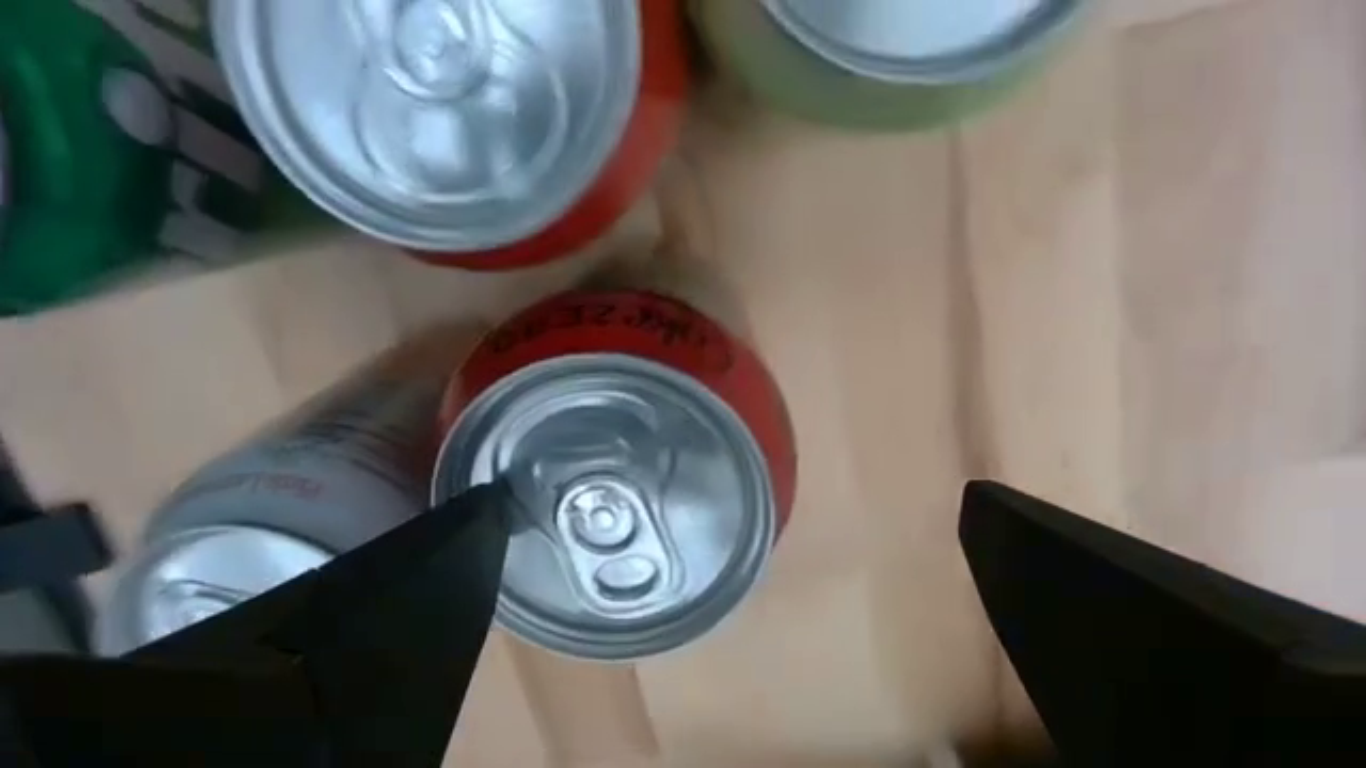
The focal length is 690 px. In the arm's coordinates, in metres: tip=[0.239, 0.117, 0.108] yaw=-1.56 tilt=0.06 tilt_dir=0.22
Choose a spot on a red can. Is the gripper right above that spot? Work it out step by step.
Red can: pixel (615, 496)
Going straight down, the gripper lands at: (744, 498)
Gap right in the picture: about -0.020 m
Gap up in the picture: about 0.002 m
Picture right, in the arm's axes = (cos(yaw), sin(yaw)) = (cos(-1.56), sin(-1.56)) = (0.011, -1.000)
Picture up, in the arm's axes = (-sin(yaw), cos(yaw)) = (1.000, 0.011)
Move = gap right * picture right + gap up * picture up = -0.020 * (0.011, -1.000) + 0.002 * (1.000, 0.011) = (0.002, 0.020) m
Target = tip + move = (0.239, 0.117) + (0.002, 0.020) = (0.241, 0.137) m
Distance to move = sqrt(0.002^2 + 0.020^2) = 0.02010 m
Lined up (within 0.02 m)? 0.02010 >= 0.02, so no
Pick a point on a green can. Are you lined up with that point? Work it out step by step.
Green can: pixel (86, 161)
Going straight down, the gripper lands at: (744, 498)
Gap right in the picture: about -0.103 m
Gap up in the picture: about 0.052 m
Picture right, in the arm's axes = (cos(yaw), sin(yaw)) = (cos(-1.56), sin(-1.56)) = (0.011, -1.000)
Picture up, in the arm's axes = (-sin(yaw), cos(yaw)) = (1.000, 0.011)
Move = gap right * picture right + gap up * picture up = -0.103 * (0.011, -1.000) + 0.052 * (1.000, 0.011) = (0.051, 0.104) m
Target = tip + move = (0.239, 0.117) + (0.051, 0.104) = (0.290, 0.221) m
Distance to move = sqrt(0.051^2 + 0.104^2) = 0.116 m
Lined up (within 0.02 m)? 0.116 >= 0.02, so no
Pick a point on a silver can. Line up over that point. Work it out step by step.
Silver can: pixel (235, 560)
Going straight down, the gripper lands at: (744, 498)
Gap right in the picture: about -0.085 m
Gap up in the picture: about -0.012 m
Picture right, in the arm's axes = (cos(yaw), sin(yaw)) = (cos(-1.56), sin(-1.56)) = (0.011, -1.000)
Picture up, in the arm's axes = (-sin(yaw), cos(yaw)) = (1.000, 0.011)
Move = gap right * picture right + gap up * picture up = -0.085 * (0.011, -1.000) + (-0.012) * (1.000, 0.011) = (-0.013, 0.085) m
Target = tip + move = (0.239, 0.117) + (-0.013, 0.085) = (0.226, 0.202) m
Distance to move = sqrt((-0.013)^2 + 0.085^2) = 0.086 m
Lined up before moving (within 0.02 m)? 0.086 >= 0.02, so no
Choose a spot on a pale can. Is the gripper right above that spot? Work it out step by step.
Pale can: pixel (908, 43)
Going straight down, the gripper lands at: (744, 498)
Gap right in the picture: about 0.022 m
Gap up in the picture: about 0.068 m
Picture right, in the arm's axes = (cos(yaw), sin(yaw)) = (cos(-1.56), sin(-1.56)) = (0.011, -1.000)
Picture up, in the arm's axes = (-sin(yaw), cos(yaw)) = (1.000, 0.011)
Move = gap right * picture right + gap up * picture up = 0.022 * (0.011, -1.000) + 0.068 * (1.000, 0.011) = (0.068, -0.021) m
Target = tip + move = (0.239, 0.117) + (0.068, -0.021) = (0.307, 0.096) m
Distance to move = sqrt(0.068^2 + (-0.021)^2) = 0.071 m
Lined up (within 0.02 m)? 0.071 >= 0.02, so no
